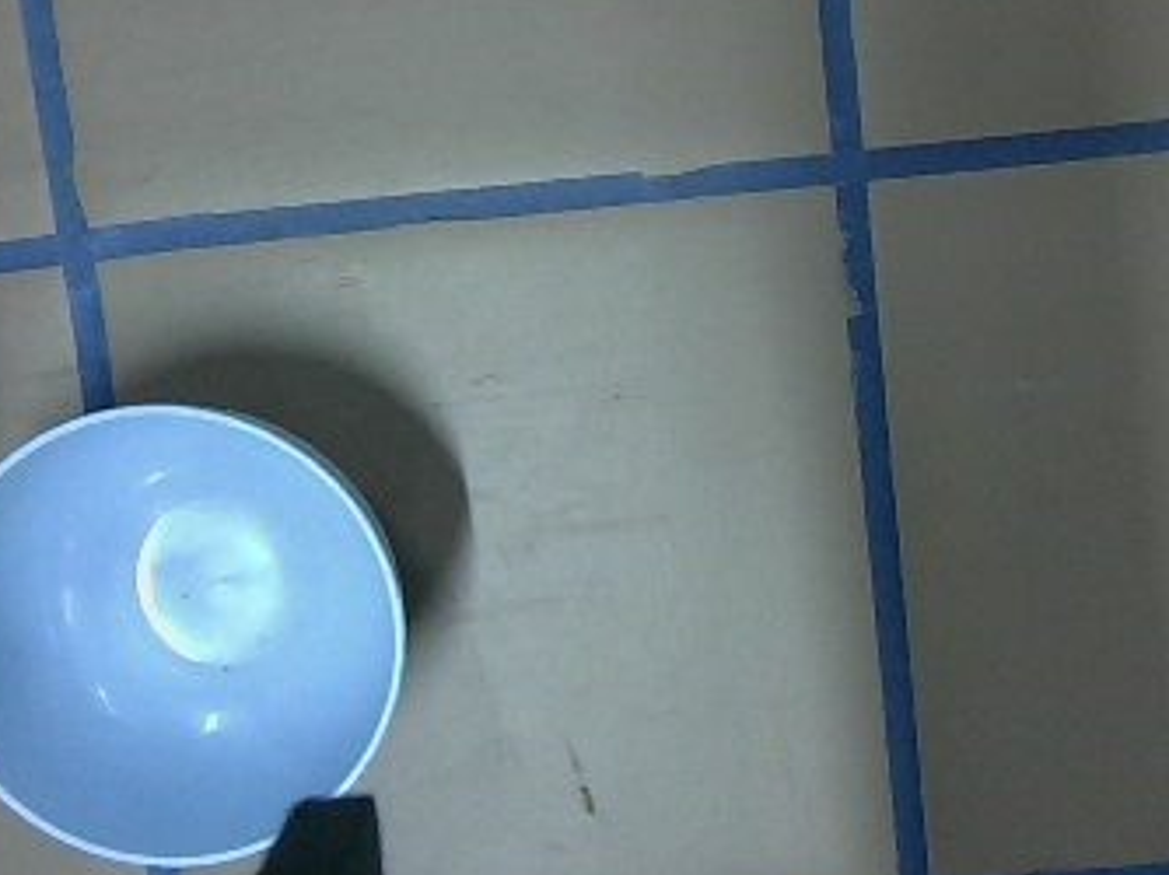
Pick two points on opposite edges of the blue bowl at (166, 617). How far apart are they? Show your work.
True span ≈ 13.6 cm
Edges: (166, 407), (166, 862)
Span in the image = 862 - 407 = 455 px
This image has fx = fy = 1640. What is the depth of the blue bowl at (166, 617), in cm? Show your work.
Distance from the camera = focal length · true span / span in the image = 1640 · 13.6 / 455 = 49.0 cm
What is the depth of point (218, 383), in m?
0.53
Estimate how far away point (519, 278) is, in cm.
52.1
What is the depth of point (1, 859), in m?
0.56
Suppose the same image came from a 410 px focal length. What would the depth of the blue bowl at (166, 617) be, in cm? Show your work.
Distance from the camera = focal length · true span / span in the image = 410 · 13.6 / 455 = 12.3 cm
